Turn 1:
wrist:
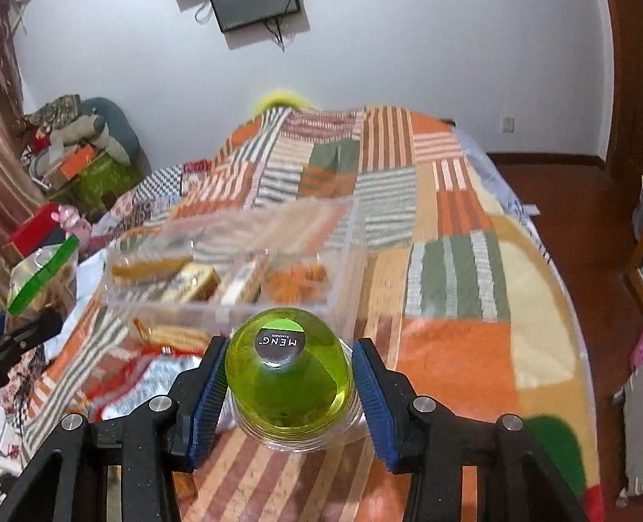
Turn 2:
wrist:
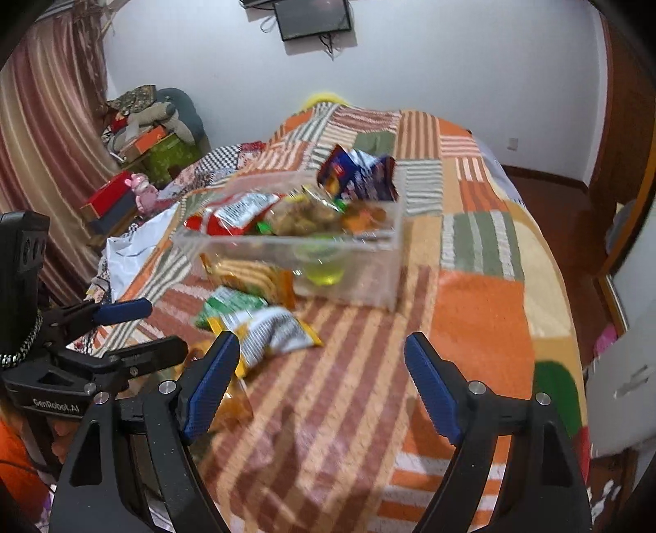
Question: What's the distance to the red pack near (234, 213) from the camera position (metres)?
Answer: 0.27 m

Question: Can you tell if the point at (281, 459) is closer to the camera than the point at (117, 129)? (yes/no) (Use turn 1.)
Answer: yes

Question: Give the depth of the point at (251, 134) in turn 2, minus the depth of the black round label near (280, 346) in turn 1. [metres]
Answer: 1.42 m

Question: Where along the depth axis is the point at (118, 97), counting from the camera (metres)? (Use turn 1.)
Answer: 1.33 m

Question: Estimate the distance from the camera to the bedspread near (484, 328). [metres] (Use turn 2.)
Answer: 0.19 m

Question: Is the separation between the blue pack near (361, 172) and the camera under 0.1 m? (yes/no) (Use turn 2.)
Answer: no

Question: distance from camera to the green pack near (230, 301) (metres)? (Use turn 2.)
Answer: 0.24 m

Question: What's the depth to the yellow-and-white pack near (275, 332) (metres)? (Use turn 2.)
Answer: 0.20 m

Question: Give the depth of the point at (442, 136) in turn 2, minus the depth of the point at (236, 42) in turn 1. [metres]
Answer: -0.66 m

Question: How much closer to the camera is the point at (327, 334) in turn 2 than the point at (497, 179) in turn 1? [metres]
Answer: 0.33 m

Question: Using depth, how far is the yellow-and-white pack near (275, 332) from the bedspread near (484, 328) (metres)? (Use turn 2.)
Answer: 0.18 m

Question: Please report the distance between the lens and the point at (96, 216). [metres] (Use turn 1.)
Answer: 1.32 m

